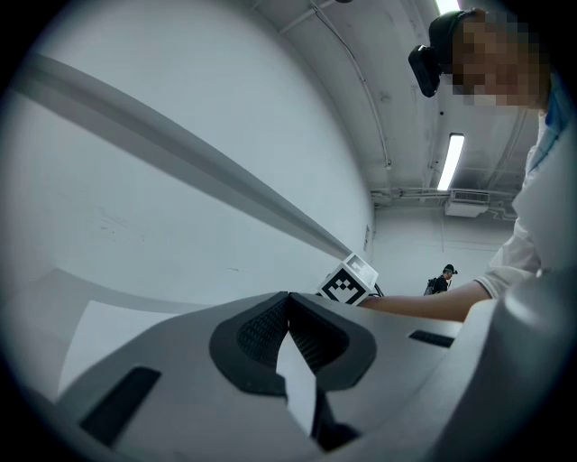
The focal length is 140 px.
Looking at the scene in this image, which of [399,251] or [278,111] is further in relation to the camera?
[399,251]

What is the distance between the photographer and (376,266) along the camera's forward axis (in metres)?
2.806

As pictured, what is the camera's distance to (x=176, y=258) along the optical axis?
518 mm

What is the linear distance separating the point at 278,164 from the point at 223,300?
864 mm

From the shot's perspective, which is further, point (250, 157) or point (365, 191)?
point (365, 191)

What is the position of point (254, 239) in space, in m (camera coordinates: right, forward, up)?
(-0.208, 0.839, -0.070)

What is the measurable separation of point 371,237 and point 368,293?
3334 millimetres

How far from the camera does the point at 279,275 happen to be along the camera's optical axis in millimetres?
1016

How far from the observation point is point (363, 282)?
0.587 feet

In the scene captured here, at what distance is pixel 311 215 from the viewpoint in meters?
1.042

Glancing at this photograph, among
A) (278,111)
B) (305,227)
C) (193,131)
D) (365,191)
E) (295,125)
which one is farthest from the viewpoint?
(365,191)

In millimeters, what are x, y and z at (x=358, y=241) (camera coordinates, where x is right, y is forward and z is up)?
(1160, 2086, -212)

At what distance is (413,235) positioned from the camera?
8.138ft

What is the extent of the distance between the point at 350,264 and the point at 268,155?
2.362 feet

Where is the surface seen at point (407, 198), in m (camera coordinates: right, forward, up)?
(2.563, 2.339, 0.656)

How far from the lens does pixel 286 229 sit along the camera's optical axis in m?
1.043

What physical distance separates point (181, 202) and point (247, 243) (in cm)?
42.2

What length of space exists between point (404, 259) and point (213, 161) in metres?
3.684

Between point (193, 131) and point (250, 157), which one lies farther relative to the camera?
point (250, 157)

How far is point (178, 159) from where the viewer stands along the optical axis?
0.489 meters

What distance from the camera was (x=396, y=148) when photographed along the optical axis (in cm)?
165.5

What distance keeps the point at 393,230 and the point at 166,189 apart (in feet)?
12.688

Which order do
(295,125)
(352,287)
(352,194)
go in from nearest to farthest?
(352,287)
(295,125)
(352,194)
